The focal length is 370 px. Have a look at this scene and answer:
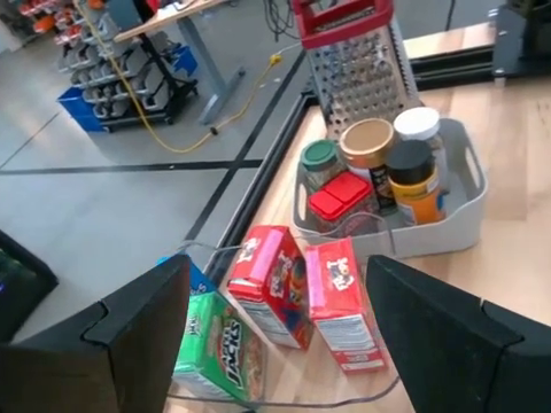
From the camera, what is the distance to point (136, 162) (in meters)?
2.937

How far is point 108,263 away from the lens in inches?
85.59

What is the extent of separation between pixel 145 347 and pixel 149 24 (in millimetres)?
2672

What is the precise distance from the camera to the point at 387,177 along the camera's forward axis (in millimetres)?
436

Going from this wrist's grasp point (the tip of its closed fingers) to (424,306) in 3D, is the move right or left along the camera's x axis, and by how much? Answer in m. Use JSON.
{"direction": "right", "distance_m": 0.029}

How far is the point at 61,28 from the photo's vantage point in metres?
2.890

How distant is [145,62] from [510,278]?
3159mm

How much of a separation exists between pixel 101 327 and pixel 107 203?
2878mm

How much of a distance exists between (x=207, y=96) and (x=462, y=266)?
3143 mm

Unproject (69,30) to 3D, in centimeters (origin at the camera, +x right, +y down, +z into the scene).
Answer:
(-166.5, -142.4, 287.1)

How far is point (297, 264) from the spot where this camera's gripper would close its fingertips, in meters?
0.274

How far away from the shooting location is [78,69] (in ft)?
10.219

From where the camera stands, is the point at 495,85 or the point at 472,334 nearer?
the point at 472,334

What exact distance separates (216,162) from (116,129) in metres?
1.708

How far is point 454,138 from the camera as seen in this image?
449 millimetres

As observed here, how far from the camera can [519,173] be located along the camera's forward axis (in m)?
0.453

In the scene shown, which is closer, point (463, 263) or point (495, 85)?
point (463, 263)

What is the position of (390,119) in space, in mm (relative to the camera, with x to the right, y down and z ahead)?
(160, -121, 534)

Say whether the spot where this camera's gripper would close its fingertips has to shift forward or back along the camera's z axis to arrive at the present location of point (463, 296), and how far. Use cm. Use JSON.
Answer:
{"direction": "back", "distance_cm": 3.1}

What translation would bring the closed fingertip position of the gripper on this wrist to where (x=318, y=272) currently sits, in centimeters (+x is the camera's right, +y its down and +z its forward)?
(3.3, 3.4, 20.1)

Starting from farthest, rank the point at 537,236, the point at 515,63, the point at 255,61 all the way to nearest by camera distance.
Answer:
the point at 255,61 → the point at 515,63 → the point at 537,236

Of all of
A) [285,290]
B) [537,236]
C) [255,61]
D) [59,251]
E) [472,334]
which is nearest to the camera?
[472,334]

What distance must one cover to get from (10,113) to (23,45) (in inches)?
67.36

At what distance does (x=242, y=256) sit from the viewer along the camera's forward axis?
1.131ft

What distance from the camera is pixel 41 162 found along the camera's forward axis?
149.63 inches

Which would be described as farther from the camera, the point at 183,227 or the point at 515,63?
the point at 183,227

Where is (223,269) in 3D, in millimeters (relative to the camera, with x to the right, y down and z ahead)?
(-74, 87, 513)
